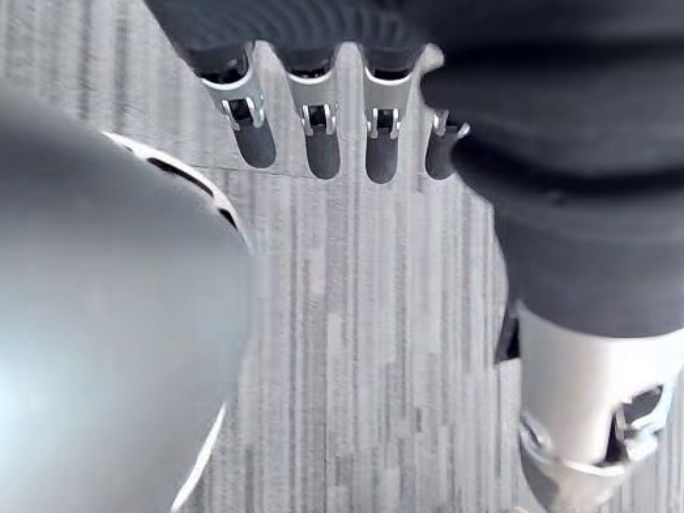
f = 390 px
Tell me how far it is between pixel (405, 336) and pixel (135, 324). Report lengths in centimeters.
63.7 cm
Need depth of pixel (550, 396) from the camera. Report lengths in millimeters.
129 mm
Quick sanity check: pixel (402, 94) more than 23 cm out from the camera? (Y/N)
N
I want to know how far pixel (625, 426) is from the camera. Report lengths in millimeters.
130 mm
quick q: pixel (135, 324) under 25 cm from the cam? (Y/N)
Y
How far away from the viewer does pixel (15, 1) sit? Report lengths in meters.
0.471 m
